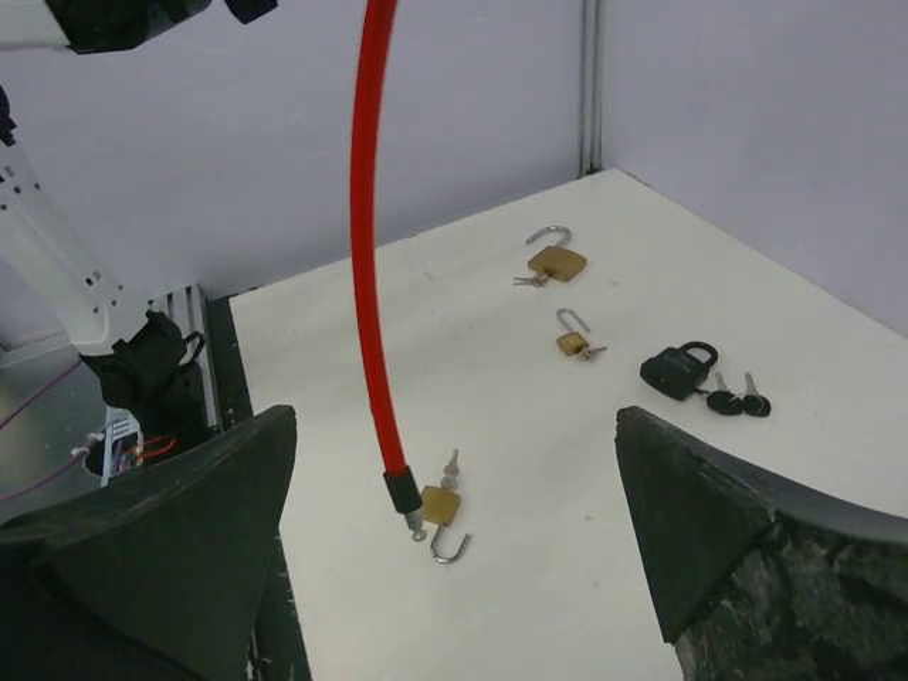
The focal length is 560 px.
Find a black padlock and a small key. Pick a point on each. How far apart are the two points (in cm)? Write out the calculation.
Black padlock: pixel (673, 372), depth ≈ 58.7 cm
Small key: pixel (758, 407), depth ≈ 56.3 cm
Offset in the image plane ≈ 8.6 cm
Depth offset = 58.7 - 56.3 = 2.4 cm
Straight-line distance = sqrt(offset in the image plane^2 + depth offset^2) = sqrt(8.6^2 + 2.4^2) = 8.9 cm
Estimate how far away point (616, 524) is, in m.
0.50
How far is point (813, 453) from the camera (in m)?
0.53
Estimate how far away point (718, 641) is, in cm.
9.0
